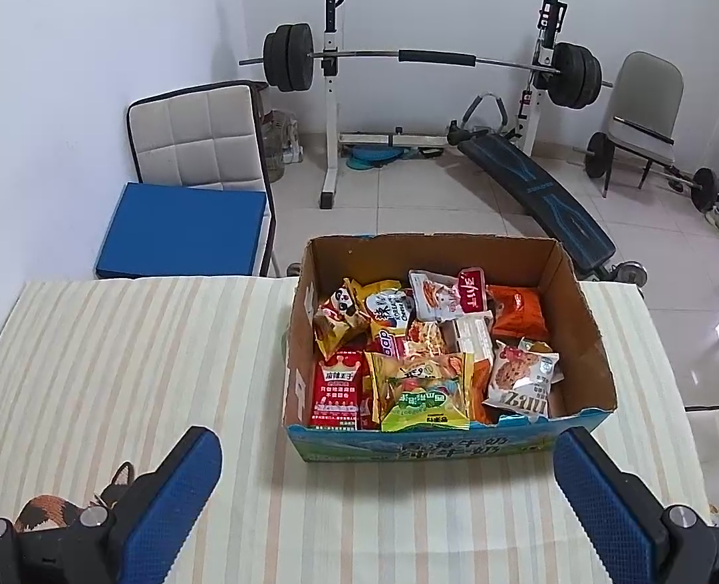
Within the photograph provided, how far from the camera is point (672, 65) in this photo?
1383 mm

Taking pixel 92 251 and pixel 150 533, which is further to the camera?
pixel 92 251

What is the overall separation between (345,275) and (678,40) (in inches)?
89.90

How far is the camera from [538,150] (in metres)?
2.110

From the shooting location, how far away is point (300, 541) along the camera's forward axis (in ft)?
1.192

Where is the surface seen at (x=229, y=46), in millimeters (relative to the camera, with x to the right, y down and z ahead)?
(-608, -1125, 1573)

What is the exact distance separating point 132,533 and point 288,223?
1.770m

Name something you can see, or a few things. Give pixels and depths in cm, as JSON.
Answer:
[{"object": "striped desk", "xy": [117, 364], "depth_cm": 51.3}]

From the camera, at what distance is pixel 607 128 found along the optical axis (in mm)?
1690

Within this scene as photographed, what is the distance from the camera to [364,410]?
42.6 centimetres

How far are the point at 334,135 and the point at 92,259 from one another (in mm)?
1309

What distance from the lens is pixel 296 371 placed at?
1.355 ft

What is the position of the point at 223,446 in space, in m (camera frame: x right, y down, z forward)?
(-0.160, 0.178, 0.435)

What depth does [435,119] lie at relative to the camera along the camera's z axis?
1966mm

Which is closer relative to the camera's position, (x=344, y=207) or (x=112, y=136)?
(x=112, y=136)

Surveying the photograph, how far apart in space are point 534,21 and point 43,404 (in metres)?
2.179

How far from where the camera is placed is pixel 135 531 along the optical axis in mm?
64

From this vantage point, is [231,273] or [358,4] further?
[358,4]
